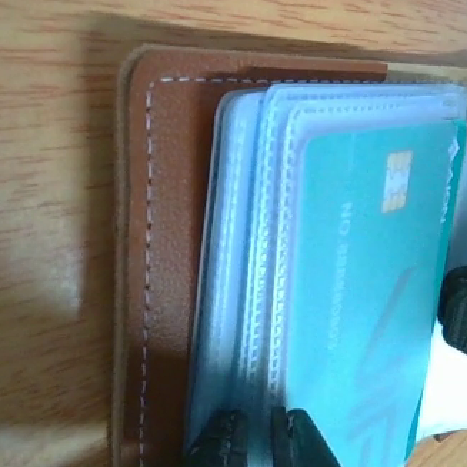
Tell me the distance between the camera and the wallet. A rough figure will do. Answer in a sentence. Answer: The distance from the camera to the wallet is 3in.
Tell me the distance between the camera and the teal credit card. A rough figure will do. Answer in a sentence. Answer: The distance from the camera to the teal credit card is 4in.
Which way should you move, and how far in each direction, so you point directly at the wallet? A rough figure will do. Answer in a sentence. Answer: In the plane perpendicular to the gripper's axis, the tool must move to align with the wallet by 0in to the left and 2in up.
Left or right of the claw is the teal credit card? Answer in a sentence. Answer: With the gripper as reference, the teal credit card sits to the right.
